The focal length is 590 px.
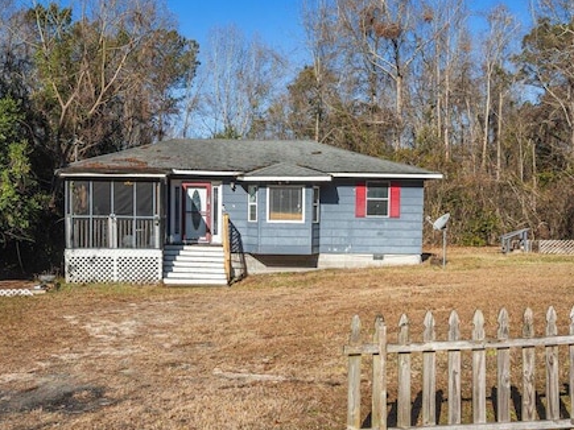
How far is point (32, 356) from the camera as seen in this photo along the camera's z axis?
8.38 meters

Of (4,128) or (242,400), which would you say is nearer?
(242,400)

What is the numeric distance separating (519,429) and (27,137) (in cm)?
1993

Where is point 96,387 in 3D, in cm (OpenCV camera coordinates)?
(-225, 203, 681)

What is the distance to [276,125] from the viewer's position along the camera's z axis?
39943mm

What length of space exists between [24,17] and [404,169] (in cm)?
2331

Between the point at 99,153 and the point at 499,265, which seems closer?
the point at 499,265

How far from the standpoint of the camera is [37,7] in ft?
90.4

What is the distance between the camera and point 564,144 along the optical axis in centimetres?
3456

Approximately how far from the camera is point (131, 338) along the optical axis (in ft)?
31.9

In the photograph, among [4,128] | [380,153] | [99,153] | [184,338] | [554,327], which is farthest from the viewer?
[380,153]

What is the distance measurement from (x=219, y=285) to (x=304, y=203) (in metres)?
3.76

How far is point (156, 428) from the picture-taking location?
534 centimetres

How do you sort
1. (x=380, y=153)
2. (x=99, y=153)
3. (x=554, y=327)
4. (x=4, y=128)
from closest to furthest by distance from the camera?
(x=554, y=327) → (x=4, y=128) → (x=99, y=153) → (x=380, y=153)

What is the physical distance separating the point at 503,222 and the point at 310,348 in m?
19.8

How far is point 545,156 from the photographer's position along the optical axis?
34.7m

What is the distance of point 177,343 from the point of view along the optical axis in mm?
9235

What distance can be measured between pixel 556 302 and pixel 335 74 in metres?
29.0

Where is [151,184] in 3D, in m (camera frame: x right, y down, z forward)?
(-4.12, -0.94, 17.46)

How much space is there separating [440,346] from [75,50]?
26.1 meters

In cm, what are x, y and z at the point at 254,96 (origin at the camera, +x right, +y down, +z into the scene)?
(-233, -827, 4078)

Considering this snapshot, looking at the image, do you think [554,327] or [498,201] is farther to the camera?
[498,201]

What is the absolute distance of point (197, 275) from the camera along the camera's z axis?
17029 mm
